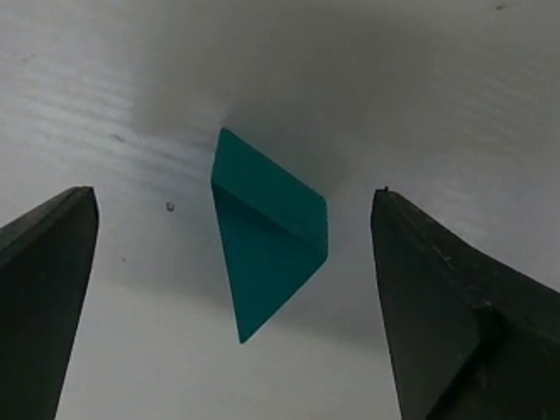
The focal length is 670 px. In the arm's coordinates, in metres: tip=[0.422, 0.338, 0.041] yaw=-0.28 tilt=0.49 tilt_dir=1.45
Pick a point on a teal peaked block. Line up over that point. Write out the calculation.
Teal peaked block: at (266, 236)
Spot straight below the gripper: (230, 205)
Gap right in the picture ≈ 0.008 m
Gap up in the picture ≈ -0.006 m
Picture right, in the arm's axes = (cos(yaw), sin(yaw)) = (cos(-0.28), sin(-0.28)) = (0.961, -0.276)
Picture up, in the arm's axes = (-sin(yaw), cos(yaw)) = (0.276, 0.961)
Move = gap right × picture right + gap up × picture up = 0.008 × (0.961, -0.276) + (-0.006) × (0.276, 0.961) = (0.006, -0.008) m
New position = tip + move = (0.422, 0.338) + (0.006, -0.008) = (0.428, 0.330) m
Distance to move = √(0.006² + (-0.008)²) = 0.010 m
Lined up to begin with (within 0.02 m)? 0.010 < 0.02, so yes
